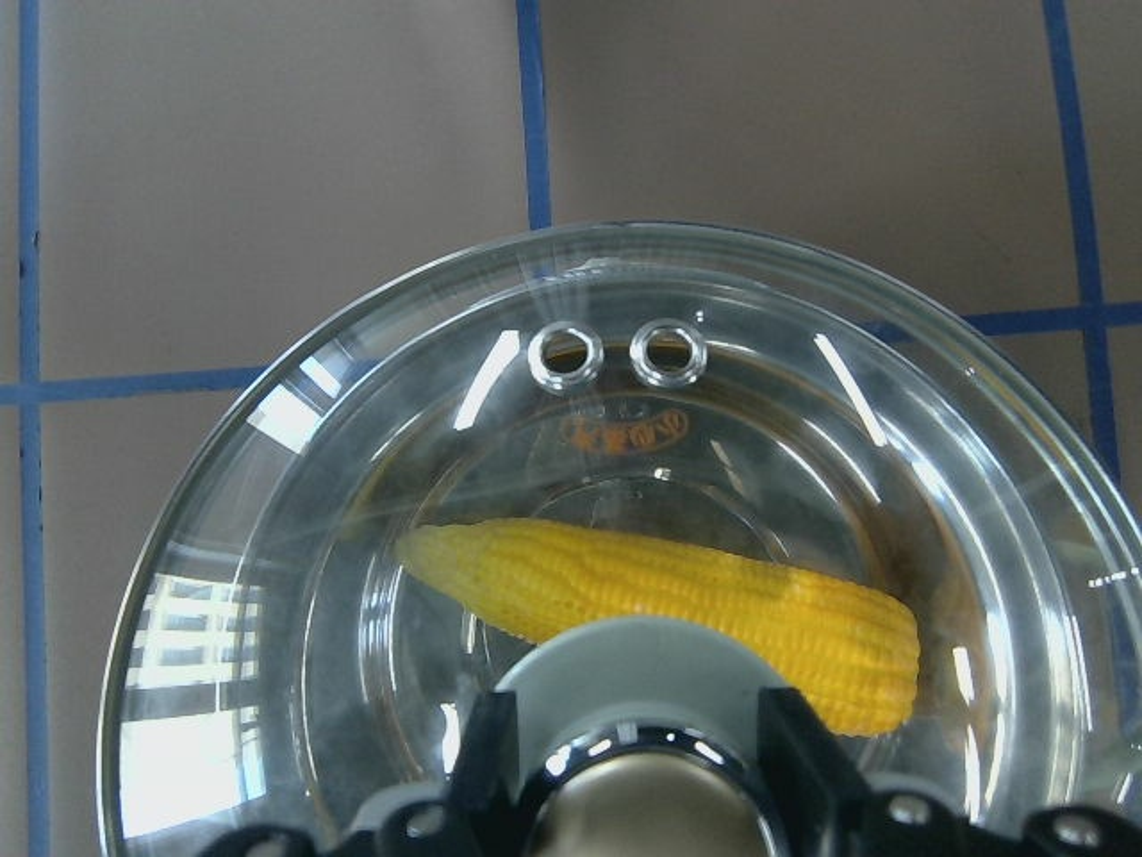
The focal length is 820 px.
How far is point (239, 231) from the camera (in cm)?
38.7
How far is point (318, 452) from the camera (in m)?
0.24
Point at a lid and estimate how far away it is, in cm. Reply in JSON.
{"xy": [684, 374], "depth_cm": 26.5}
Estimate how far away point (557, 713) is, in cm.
15.4
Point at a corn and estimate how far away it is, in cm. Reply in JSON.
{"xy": [537, 579], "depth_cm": 27.4}
